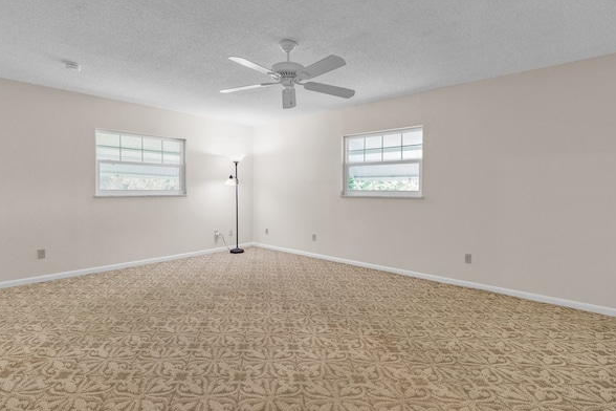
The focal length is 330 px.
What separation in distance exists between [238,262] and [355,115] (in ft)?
10.2

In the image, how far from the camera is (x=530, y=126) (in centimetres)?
369

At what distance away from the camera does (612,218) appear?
3.24 metres

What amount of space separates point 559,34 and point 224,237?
579 cm

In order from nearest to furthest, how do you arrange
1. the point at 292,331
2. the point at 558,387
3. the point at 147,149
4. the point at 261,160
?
1. the point at 558,387
2. the point at 292,331
3. the point at 147,149
4. the point at 261,160

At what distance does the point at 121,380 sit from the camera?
217 centimetres

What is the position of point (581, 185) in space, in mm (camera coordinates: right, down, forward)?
(2857, -214, 3388)

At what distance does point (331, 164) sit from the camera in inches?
225

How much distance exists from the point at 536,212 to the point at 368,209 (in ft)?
7.38

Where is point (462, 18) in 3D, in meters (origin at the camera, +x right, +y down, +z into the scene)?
(1.22, -1.48, 2.57)

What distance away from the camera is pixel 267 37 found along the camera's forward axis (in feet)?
9.44

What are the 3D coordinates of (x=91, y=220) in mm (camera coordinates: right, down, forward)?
(-3157, 219, 4846)

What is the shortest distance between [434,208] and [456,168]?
606mm

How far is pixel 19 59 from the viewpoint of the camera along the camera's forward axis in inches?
136

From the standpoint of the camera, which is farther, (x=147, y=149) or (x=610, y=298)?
(x=147, y=149)

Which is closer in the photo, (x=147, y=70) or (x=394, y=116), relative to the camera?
(x=147, y=70)

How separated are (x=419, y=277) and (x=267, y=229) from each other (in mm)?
3326

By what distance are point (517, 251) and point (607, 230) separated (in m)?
0.84

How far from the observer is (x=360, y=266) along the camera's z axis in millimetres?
5294

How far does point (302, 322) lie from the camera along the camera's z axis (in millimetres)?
3103

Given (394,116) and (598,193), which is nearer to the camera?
(598,193)

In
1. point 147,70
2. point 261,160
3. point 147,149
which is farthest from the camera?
point 261,160

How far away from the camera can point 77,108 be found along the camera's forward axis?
465 cm
